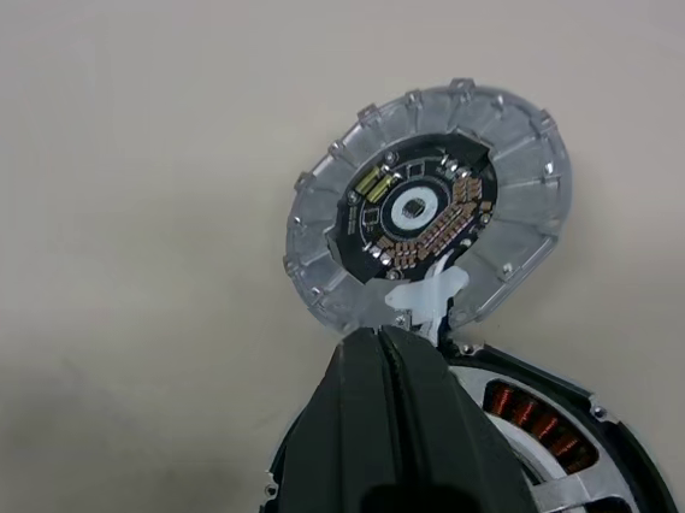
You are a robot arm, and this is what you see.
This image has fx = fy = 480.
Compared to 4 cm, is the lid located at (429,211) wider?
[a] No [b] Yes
b
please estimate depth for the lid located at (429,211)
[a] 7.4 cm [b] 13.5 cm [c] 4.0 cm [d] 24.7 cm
b
